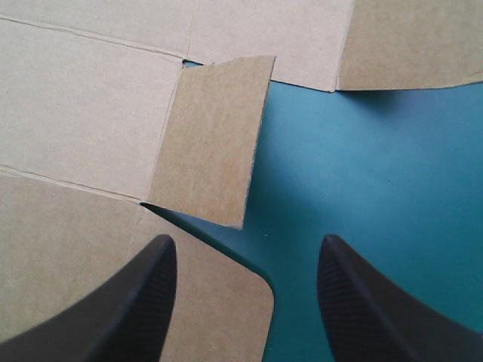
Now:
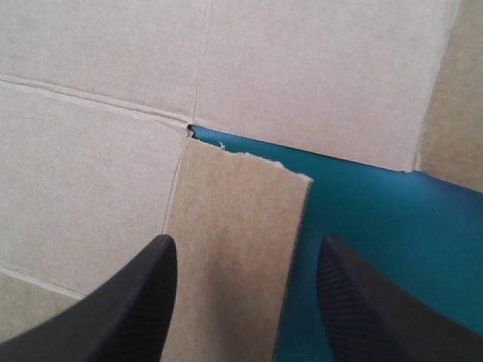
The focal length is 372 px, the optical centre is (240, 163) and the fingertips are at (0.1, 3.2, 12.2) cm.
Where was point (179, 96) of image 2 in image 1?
[177, 39]
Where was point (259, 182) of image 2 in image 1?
[243, 69]
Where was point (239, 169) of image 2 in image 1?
[227, 68]
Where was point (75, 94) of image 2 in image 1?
[95, 37]
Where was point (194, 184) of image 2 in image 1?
[189, 94]
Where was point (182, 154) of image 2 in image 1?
[177, 80]
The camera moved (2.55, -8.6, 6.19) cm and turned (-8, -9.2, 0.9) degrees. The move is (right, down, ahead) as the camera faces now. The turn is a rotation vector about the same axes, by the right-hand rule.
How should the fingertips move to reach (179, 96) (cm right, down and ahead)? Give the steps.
In image 1: (177, 39)
Lens distortion: small
Corrected for the turn = (177, 39) rotated by (8, 9.2, -0.9) degrees = (233, -19)
Disparity in y = -19 - 96 = -115 px
Pixels from centre = -19 - 163 = -182 px
Depth = (focal length * move down - pixels from centre * move ahead) / disparity = (372 * (-8.6) - (-182) * 6.19) / (-115) = (-3199.2 - (-1126.58)) / (-115) = -2072.62 / (-115) = 18.0 cm
Right of the camera = (x - centre x) * depth / focal length = (179 - 240) * 18.0 / 372 = -3.0 cm
Down from the camera = (y - centre y) * depth / focal length = (96 - 163) * 18.0 / 372 = -3.2 cm
Offset = (right, down, depth) - fingertips = (-3.0, -3.2, 18.0) - (0.1, 3.2, 12.2) = (-3.1, -6.4, 5.8) cm
If I closed now, would that point be between the fingertips? no
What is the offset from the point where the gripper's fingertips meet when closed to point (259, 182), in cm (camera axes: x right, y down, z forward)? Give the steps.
In image 1: (243, 69)
Lens distortion: small
Corrected for the turn = (243, 69) rotated by (8, 9.2, -0.9) degrees = (303, 9)
Disparity in y = 9 - 182 = -173 px
Pixels from centre = 9 - 163 = -154 px
Depth = (focal length * move down - pixels from centre * move ahead) / disparity = (372 * (-8.6) - (-154) * 6.19) / (-173) = (-3199.2 - (-953.26)) / (-173) = -2245.94 / (-173) = 13.0 cm
Right of the camera = (x - centre x) * depth / focal length = (259 - 240) * 13.0 / 372 = 0.7 cm
Down from the camera = (y - centre y) * depth / focal length = (182 - 163) * 13.0 / 372 = 0.7 cm
Offset = (right, down, depth) - fingertips = (0.7, 0.7, 13.0) - (0.1, 3.2, 12.2) = (0.6, -2.5, 0.8) cm
If I closed now, would that point be between the fingertips? no
